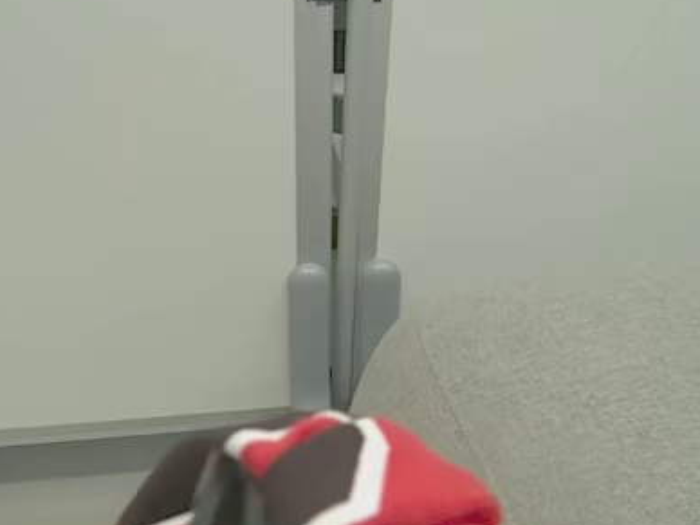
Operator: Which of the spot at (691, 450) or the spot at (208, 347) is the shorter distance from the camera?
Robot: The spot at (691, 450).
Operator: Range to the spot at (213, 219)? Use m.
Robot: 0.809 metres.
Operator: I'd like to know the distance between the spot at (181, 161) and the spot at (208, 347). Use m.
Robot: 0.186 metres.
Operator: How far back from the lens is the spot at (361, 331)? Use m.
Robot: 0.863 metres.
